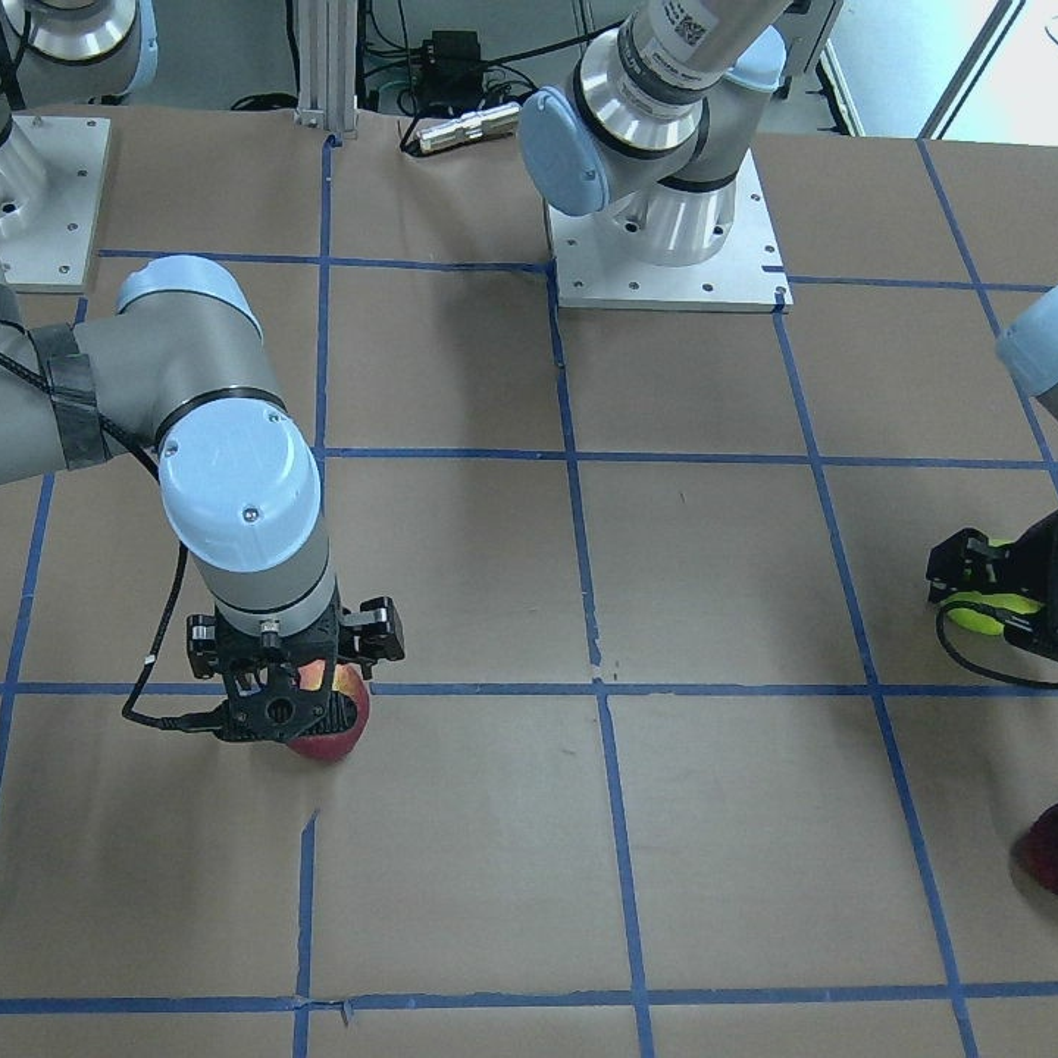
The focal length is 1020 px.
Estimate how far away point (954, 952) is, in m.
0.771
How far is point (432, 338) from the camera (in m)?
1.042
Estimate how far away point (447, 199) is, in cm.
114.2
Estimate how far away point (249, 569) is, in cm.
52.9
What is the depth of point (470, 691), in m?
0.859
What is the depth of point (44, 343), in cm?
54.6
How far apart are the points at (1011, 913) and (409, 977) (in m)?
0.471
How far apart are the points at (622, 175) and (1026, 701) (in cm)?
57.2
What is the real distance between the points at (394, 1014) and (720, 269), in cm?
80.4
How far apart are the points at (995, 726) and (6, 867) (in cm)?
81.2
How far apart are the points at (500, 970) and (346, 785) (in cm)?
17.9
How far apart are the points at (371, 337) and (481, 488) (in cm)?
20.9
